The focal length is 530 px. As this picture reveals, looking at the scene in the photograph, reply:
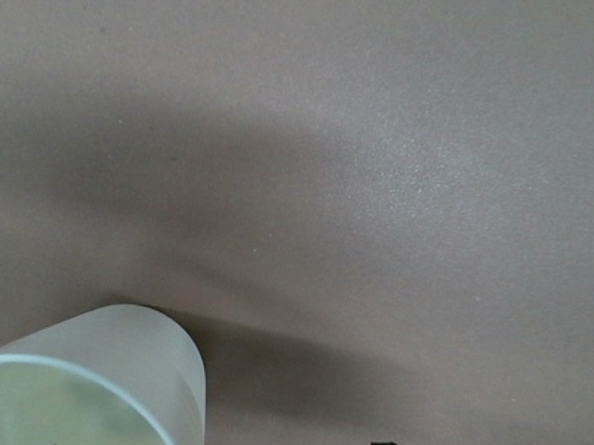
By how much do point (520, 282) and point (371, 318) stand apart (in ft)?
0.173

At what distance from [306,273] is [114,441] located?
0.311ft

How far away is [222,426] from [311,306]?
5.7cm

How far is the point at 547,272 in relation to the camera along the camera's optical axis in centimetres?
18.7

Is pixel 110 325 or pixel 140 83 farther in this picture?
pixel 140 83

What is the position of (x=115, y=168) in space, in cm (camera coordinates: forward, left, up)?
(18.0, 6.3, 1.9)

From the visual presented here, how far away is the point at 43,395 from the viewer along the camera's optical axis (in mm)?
173

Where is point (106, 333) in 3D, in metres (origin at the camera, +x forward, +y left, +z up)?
(0.140, 0.053, -0.031)

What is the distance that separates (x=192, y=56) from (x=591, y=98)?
0.132 m

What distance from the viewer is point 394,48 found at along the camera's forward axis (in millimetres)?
178

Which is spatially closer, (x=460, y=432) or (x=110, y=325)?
(x=110, y=325)

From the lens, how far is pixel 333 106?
18.0cm

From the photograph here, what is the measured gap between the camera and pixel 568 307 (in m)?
0.189

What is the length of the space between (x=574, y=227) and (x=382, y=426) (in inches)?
3.80

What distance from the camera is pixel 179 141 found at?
0.179 meters

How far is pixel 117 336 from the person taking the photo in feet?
0.458

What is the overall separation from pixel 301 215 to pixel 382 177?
30 mm

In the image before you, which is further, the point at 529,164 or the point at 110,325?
the point at 529,164

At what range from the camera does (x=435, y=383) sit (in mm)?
191

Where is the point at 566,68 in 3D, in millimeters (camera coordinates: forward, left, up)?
(181, -87, 50)

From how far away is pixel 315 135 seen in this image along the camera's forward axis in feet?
0.592
